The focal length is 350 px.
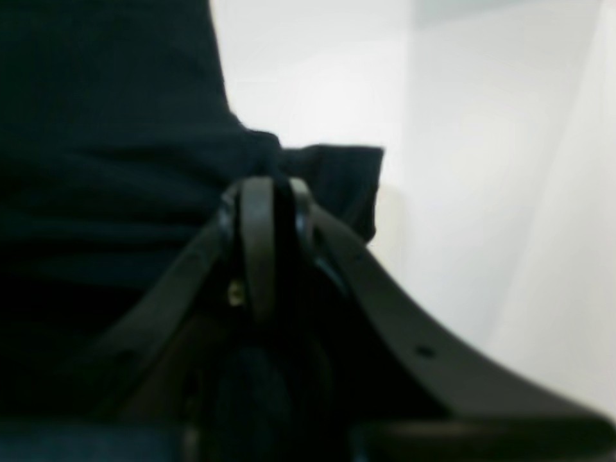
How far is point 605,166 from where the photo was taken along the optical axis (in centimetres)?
24.4

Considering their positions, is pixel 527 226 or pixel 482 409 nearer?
pixel 482 409

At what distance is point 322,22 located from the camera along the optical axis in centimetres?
20.5

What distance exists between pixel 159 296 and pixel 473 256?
18.4cm

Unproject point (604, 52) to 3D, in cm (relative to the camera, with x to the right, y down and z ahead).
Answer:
(20.6, -12.4, 26.0)

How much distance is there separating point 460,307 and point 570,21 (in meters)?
0.217

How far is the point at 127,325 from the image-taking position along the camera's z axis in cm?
6.2

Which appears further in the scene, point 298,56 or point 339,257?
point 298,56

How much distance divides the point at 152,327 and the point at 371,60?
0.198 meters

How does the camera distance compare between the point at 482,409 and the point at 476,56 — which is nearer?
the point at 482,409

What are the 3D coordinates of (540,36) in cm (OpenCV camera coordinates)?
(15.3, -12.9, 24.4)

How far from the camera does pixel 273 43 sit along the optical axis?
195 mm

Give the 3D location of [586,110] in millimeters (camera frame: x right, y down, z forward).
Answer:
(183, -80, 246)

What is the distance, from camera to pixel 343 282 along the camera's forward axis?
77 mm

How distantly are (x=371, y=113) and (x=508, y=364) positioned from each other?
159 millimetres

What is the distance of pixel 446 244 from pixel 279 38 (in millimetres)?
149

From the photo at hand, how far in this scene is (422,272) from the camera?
0.196 metres

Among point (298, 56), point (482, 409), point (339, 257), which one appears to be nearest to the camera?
point (482, 409)

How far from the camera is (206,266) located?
0.262 feet

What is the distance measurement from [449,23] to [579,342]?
0.207 m

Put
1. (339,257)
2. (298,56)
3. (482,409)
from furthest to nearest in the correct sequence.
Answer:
(298,56) > (339,257) > (482,409)

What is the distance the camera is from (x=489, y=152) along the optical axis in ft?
0.719

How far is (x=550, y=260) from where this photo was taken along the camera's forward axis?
0.221 metres
